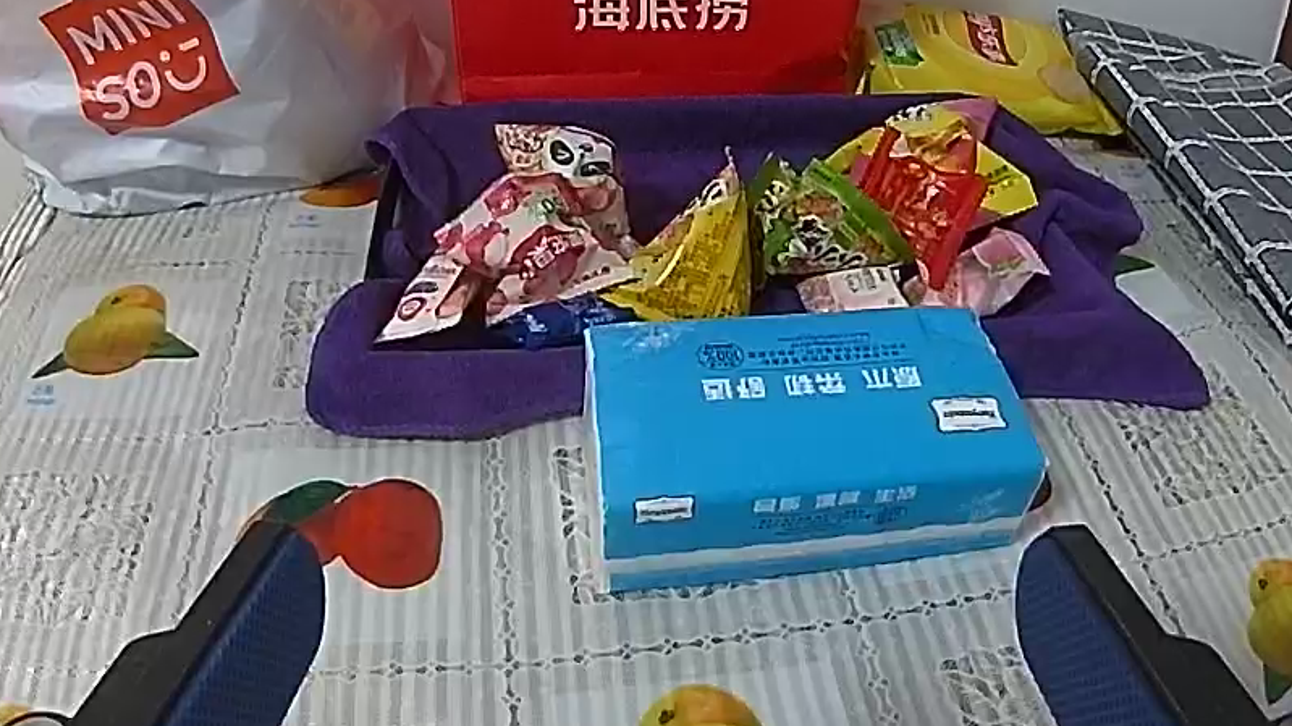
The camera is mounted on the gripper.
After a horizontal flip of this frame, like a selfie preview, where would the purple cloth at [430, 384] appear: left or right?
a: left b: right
b
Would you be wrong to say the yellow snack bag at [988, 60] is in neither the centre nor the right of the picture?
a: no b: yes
b
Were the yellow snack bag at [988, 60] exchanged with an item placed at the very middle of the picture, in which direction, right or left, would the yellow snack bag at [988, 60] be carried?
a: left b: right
a
